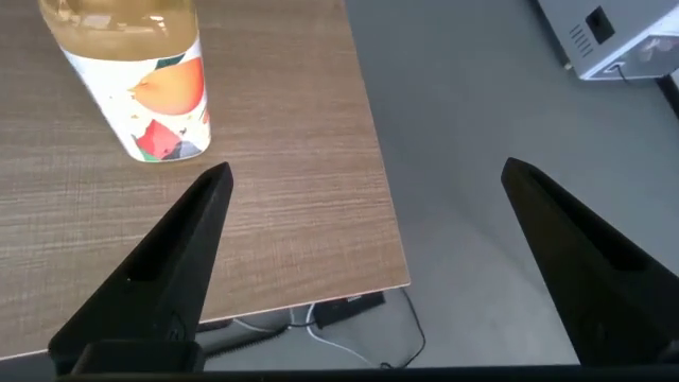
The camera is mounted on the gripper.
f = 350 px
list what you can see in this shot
bottle, wood-look tabletop, black gripper fingers, cables, grey floor, pale boxy unit
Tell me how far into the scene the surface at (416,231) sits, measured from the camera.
1.167m.
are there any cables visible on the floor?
yes, black and white ones
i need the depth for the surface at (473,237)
1.218m.
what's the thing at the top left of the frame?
It's a bottle with an amber-brown upper part and a white label with fruit pictures on it.
